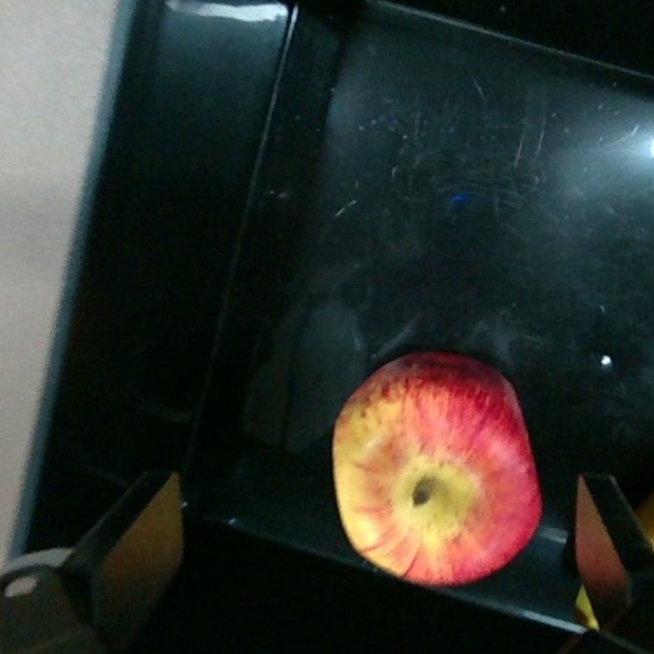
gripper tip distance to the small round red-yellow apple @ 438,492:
0.042 meters
